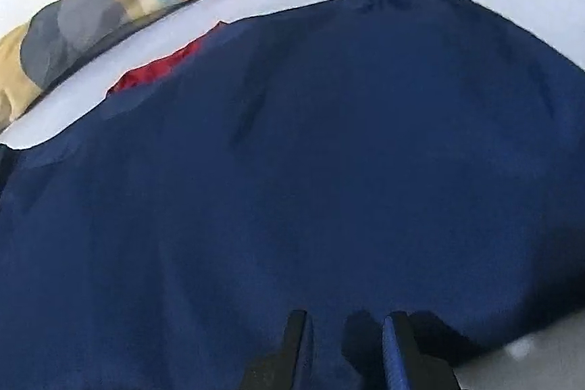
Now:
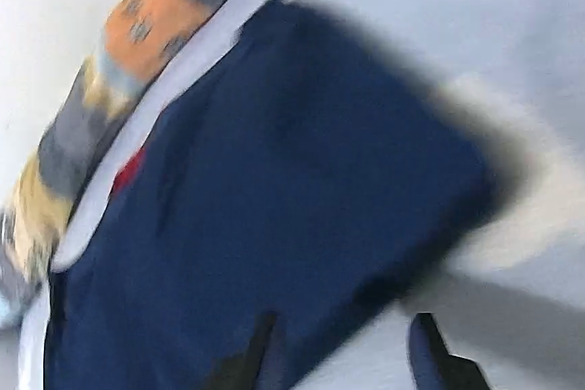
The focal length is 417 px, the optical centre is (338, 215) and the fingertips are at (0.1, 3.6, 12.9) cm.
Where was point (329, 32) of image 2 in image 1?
[505, 23]
